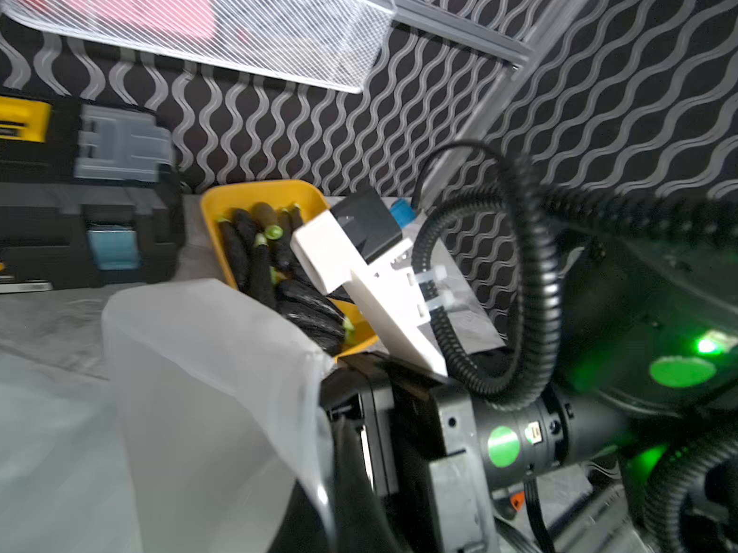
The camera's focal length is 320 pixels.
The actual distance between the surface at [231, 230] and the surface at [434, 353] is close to 18.8 inches.
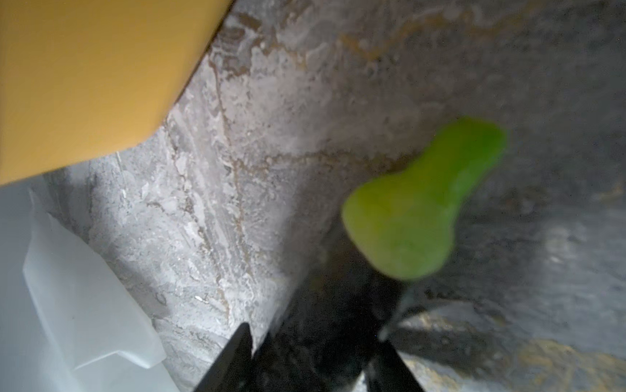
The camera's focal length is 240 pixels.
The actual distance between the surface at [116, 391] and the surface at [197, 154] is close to 7.3 inches.
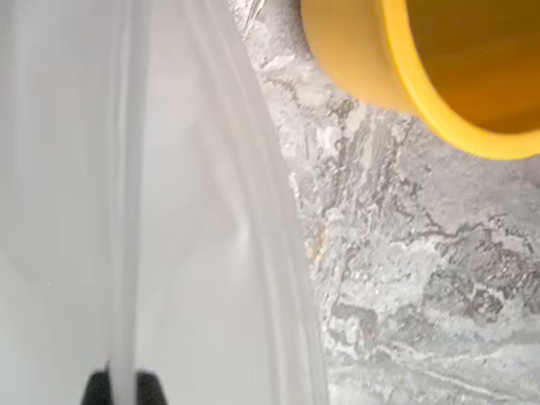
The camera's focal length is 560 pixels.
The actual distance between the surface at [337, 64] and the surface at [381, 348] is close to 5.2 inches.
